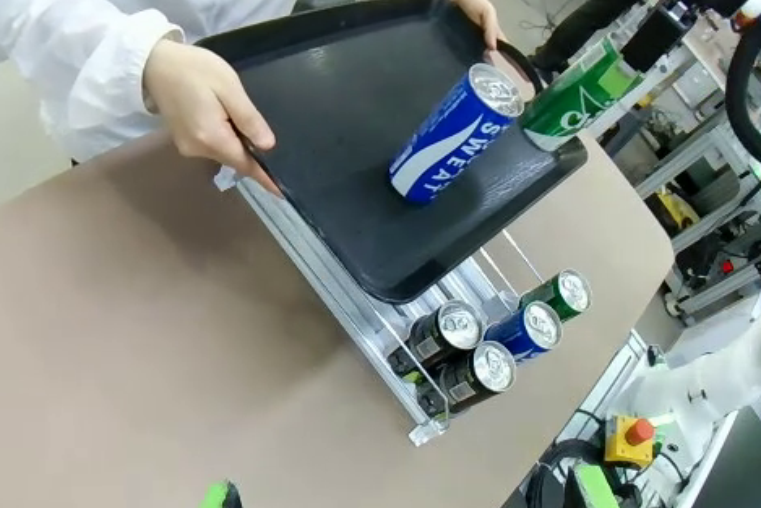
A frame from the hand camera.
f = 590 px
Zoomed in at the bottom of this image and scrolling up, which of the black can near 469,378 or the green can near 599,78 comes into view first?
the black can

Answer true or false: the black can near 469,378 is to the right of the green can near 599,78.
false

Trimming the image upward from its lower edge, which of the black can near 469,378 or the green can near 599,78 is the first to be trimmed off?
the black can

